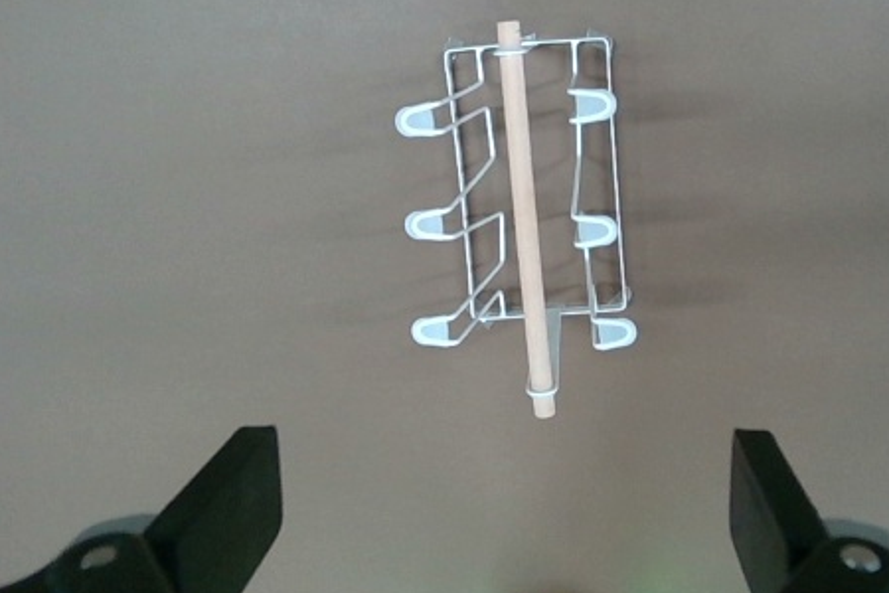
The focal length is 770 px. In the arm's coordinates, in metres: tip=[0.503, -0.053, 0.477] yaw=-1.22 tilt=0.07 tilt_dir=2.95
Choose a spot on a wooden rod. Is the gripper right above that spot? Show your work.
Wooden rod: at (510, 30)
Spot straight below the gripper: (562, 175)
Gap right in the picture ~ -0.023 m
Gap up in the picture ~ 0.111 m
Picture right, in the arm's axes = (cos(yaw), sin(yaw)) = (cos(-1.22), sin(-1.22)) = (0.344, -0.939)
Picture up, in the arm's axes = (-sin(yaw), cos(yaw)) = (0.939, 0.344)
Move = gap right * picture right + gap up * picture up = -0.023 * (0.344, -0.939) + 0.111 * (0.939, 0.344) = (0.096, 0.060) m
New position = tip + move = (0.503, -0.053) + (0.096, 0.060) = (0.599, 0.007) m
Distance to move = sqrt(0.096**2 + 0.060**2) = 0.113 m
Lined up (within 0.02 m)? 0.113 >= 0.02, so no
